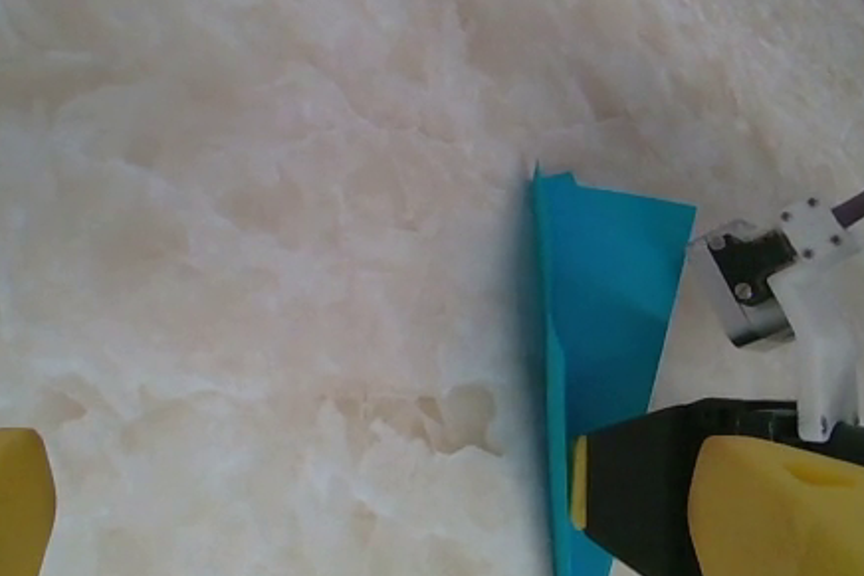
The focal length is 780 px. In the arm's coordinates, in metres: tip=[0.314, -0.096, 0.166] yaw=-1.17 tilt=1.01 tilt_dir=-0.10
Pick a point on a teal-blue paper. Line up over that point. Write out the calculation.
Teal-blue paper: pixel (609, 246)
Where the gripper would land: (24, 485)
Offset right in the image ≈ 0.234 m
Offset up in the image ≈ 0.107 m
Image right, in the arm's axes = (cos(yaw), sin(yaw)) = (cos(-1.17), sin(-1.17)) = (0.390, -0.921)
Image up, in the arm's axes = (-sin(yaw), cos(yaw)) = (0.921, 0.390)
Move = offset right × image right + offset up × image up = 0.234 × (0.390, -0.921) + 0.107 × (0.921, 0.390) = (0.190, -0.174) m
New position = tip + move = (0.314, -0.096) + (0.190, -0.174) = (0.504, -0.270) m
Length of the move = √(0.190² + (-0.174)²) = 0.258 m
Lined up before moving (within 0.02 m)? 0.258 ≥ 0.02, so no
